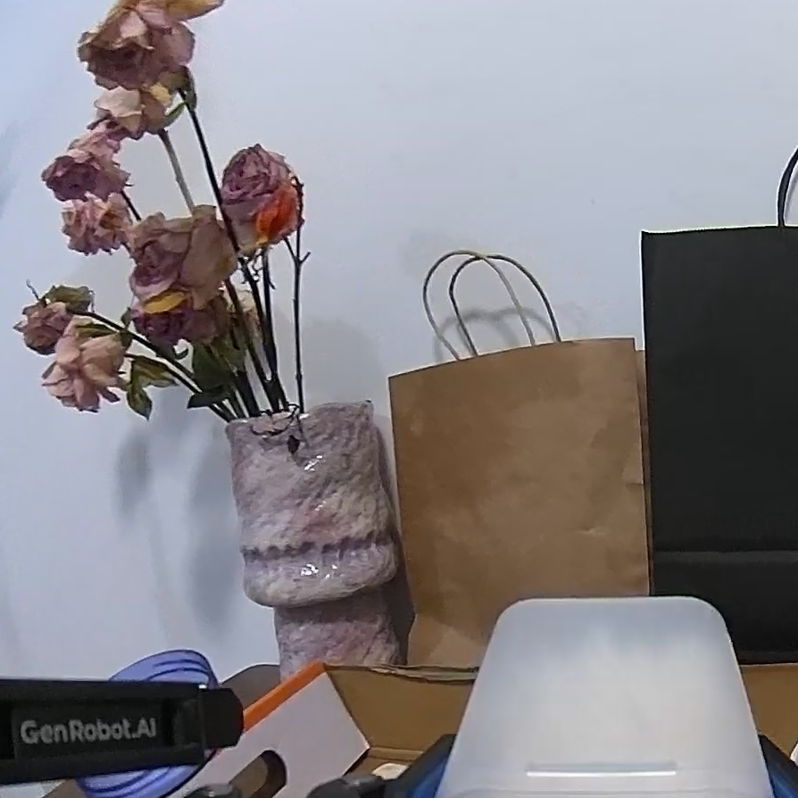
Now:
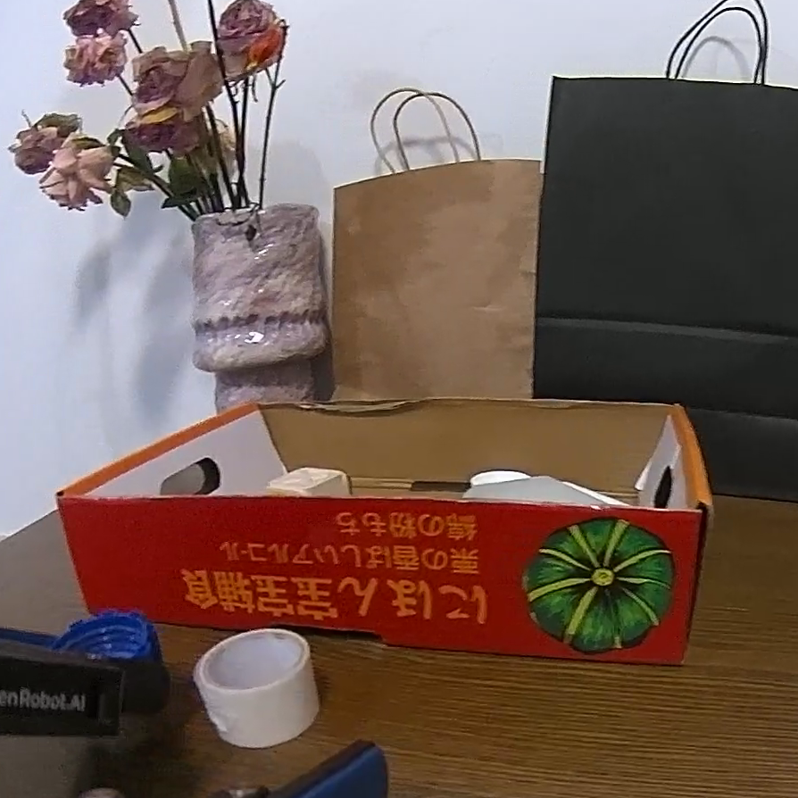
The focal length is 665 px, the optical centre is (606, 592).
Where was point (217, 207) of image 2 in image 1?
[251, 409]
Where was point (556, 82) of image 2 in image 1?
[647, 239]
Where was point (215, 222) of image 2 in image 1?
[250, 430]
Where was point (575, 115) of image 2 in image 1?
[674, 282]
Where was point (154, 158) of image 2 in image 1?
[175, 343]
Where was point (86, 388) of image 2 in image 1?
[137, 586]
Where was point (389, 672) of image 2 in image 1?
out of view
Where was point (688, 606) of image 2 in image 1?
out of view
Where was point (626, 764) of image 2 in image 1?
out of view
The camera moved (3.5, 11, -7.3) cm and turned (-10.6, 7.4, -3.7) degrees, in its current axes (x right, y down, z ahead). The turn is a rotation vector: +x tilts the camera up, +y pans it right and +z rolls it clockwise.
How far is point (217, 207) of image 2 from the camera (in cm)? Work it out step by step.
Same point in image 1: (251, 409)
Lens distortion: too large to triangulate
Depth ≈ 46.1 cm
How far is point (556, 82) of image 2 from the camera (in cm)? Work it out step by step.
Same point in image 1: (647, 239)
Lens distortion: too large to triangulate
Depth ≈ 40.2 cm
